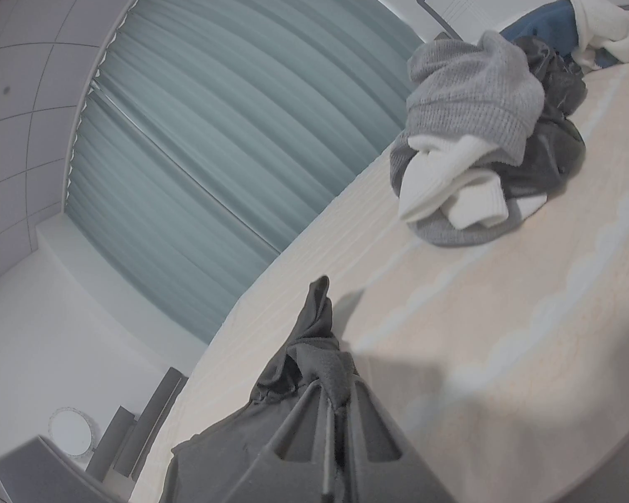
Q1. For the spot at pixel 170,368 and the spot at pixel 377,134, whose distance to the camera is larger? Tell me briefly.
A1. Farther: the spot at pixel 170,368

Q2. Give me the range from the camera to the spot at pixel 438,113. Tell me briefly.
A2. It's roughly 12 cm from the lens.

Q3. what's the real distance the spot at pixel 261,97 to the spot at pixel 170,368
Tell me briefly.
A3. About 255 cm apart.

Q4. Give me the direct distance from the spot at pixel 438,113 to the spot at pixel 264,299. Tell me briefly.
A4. I'd say 66 cm.

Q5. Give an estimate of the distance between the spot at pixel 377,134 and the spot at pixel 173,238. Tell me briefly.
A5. Roughly 179 cm in a straight line.

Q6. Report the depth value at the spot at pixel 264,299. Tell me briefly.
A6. It's about 68 cm away.

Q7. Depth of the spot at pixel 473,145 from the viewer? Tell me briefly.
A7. It's 10 cm away.

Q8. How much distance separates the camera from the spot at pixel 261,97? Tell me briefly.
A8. I'd estimate 118 cm.

